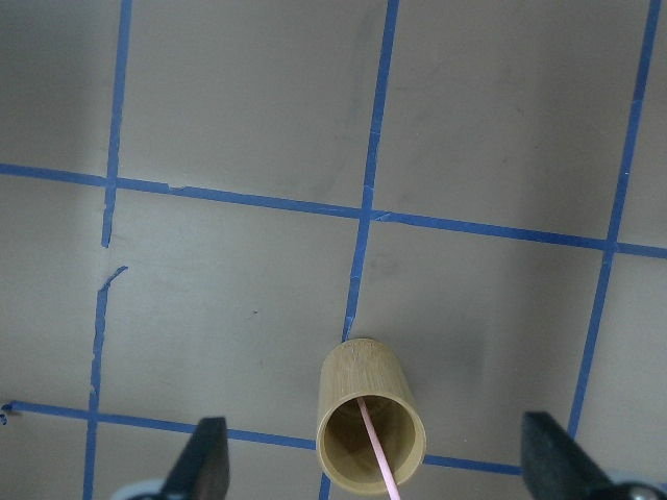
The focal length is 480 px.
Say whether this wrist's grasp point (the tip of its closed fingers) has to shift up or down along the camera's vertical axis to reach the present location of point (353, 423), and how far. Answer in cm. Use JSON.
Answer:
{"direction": "down", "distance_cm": 10.6}

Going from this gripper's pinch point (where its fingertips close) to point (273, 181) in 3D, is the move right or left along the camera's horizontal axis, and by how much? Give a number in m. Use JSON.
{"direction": "left", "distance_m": 0.073}

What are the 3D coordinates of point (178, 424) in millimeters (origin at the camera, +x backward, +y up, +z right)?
(-489, -181, -163)

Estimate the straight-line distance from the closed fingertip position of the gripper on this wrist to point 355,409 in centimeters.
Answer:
32.5

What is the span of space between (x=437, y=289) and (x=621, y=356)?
19.6cm

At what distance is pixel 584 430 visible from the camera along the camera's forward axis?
0.483 meters

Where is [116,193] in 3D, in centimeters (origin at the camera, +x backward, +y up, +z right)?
(-46.1, 5.2, -21.4)

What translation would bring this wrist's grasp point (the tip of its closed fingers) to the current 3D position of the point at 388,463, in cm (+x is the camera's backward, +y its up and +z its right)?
(-22.9, -11.5, 2.9)

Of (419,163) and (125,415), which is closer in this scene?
(419,163)

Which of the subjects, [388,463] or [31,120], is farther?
[31,120]

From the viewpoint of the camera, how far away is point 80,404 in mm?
488

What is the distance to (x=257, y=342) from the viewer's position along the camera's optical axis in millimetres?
477

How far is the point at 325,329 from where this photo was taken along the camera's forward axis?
47.4 centimetres

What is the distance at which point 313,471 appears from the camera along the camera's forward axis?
492 millimetres

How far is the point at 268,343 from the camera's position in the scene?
1.564 feet

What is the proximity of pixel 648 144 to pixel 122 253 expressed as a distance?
0.511 meters

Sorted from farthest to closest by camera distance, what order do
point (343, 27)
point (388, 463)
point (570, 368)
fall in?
point (570, 368) → point (343, 27) → point (388, 463)

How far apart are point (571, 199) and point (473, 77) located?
0.148 metres

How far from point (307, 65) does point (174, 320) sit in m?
0.277

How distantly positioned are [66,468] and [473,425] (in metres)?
0.421

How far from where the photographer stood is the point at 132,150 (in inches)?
17.94

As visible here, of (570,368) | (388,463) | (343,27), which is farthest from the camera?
(570,368)

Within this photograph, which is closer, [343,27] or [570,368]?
[343,27]

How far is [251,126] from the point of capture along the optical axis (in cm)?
45.1

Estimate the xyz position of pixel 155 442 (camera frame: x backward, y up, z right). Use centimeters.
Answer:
(-49.1, -20.0, -18.8)

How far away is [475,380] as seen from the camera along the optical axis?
47.9cm

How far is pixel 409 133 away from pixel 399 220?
0.081 meters
